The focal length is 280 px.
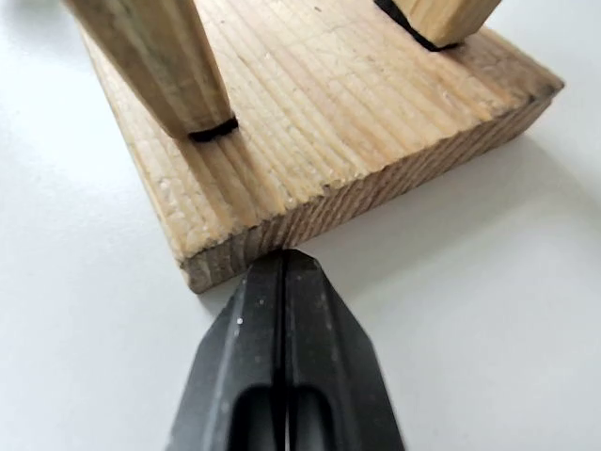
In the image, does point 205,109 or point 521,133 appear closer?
point 205,109

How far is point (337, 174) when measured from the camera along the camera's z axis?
0.086m

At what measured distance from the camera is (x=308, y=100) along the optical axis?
101 mm

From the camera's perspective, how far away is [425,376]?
85 mm

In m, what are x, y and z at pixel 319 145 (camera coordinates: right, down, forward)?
(0.006, -0.025, 0.091)

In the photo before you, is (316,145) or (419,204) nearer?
(316,145)

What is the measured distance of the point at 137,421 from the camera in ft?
0.241

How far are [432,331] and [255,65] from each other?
0.362 feet

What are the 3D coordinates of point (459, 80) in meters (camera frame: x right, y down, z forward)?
(0.057, -0.052, 0.108)

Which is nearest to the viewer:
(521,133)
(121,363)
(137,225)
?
(121,363)

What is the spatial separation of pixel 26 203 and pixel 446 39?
163mm

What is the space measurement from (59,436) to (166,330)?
0.037 metres

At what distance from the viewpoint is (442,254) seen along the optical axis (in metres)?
0.104

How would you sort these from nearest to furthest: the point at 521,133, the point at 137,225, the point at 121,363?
the point at 121,363, the point at 137,225, the point at 521,133

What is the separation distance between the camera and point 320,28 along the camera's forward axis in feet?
0.393

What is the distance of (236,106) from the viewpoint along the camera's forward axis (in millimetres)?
97

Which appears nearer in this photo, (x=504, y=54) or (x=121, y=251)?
(x=121, y=251)

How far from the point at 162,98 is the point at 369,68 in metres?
0.076

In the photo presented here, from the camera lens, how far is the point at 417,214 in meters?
0.111

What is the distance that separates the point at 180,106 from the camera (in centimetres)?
7.8

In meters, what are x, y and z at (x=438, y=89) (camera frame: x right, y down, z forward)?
(0.048, -0.047, 0.105)

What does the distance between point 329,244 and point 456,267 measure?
0.149ft
